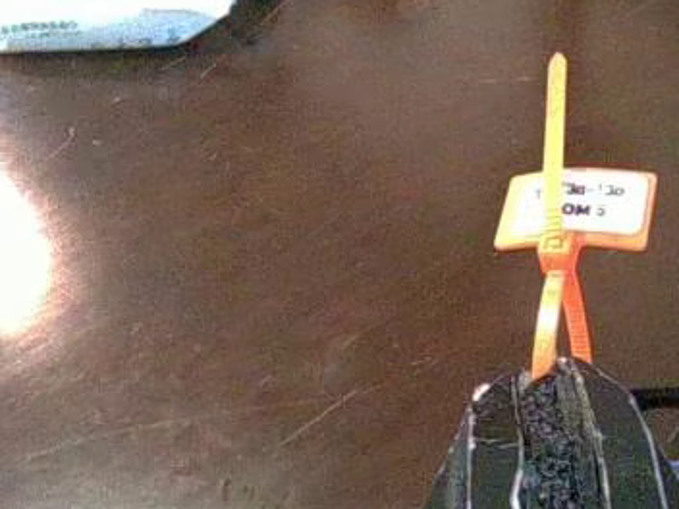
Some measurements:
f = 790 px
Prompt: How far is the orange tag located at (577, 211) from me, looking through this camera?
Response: Approx. 11.9 centimetres.

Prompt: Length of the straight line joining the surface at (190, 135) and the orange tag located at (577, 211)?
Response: Approx. 32.4 centimetres.

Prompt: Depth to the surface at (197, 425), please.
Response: Approx. 28.9 centimetres.

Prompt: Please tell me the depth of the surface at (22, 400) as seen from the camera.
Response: Approx. 31.2 centimetres.

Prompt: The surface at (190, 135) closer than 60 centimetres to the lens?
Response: Yes.

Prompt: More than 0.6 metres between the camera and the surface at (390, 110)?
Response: No.

